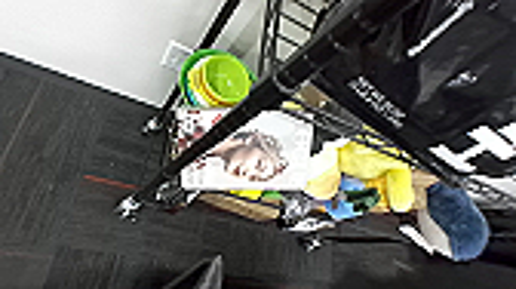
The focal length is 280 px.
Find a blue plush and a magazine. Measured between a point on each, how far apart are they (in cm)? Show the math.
Blue plush: at (456, 213), depth: about 76.8 cm
Magazine: at (259, 161), depth: about 58.3 cm
Gap across the image: about 57.6 cm
Depth gap = 76.8 - 58.3 = 18.5 cm
Straight-line distance = sqrt(gap across the image^2 + depth gap^2) = sqrt(57.6^2 + 18.5^2) = 60.5 cm
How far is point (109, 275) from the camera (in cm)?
97.2
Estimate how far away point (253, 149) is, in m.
0.579
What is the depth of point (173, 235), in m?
1.124
